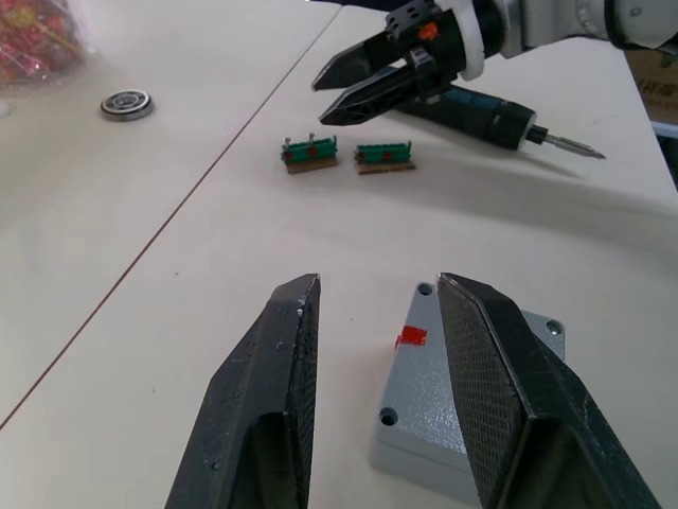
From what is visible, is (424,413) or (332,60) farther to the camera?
(332,60)

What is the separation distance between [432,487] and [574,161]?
1.046ft

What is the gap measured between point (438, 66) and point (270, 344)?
0.890ft

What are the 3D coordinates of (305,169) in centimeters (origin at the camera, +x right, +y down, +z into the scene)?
(-3.0, -7.1, 35.2)

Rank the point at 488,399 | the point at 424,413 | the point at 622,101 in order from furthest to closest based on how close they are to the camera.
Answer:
1. the point at 622,101
2. the point at 424,413
3. the point at 488,399

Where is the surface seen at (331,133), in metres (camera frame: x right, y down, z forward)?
(-0.009, -0.113, 0.395)

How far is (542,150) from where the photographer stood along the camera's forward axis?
0.390 metres

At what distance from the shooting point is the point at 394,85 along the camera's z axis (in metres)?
0.294

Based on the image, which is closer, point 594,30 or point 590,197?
point 594,30

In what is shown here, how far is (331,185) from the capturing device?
1.136 ft

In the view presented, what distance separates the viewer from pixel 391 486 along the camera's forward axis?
0.197 m

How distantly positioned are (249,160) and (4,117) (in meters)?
0.255

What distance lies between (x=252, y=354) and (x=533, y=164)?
37.1 centimetres

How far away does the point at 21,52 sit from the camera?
0.405m

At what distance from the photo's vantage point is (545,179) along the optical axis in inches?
14.16

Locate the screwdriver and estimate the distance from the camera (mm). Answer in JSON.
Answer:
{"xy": [498, 109], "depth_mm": 365}

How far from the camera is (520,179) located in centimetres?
35.8

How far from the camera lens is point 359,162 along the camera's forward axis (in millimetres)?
353
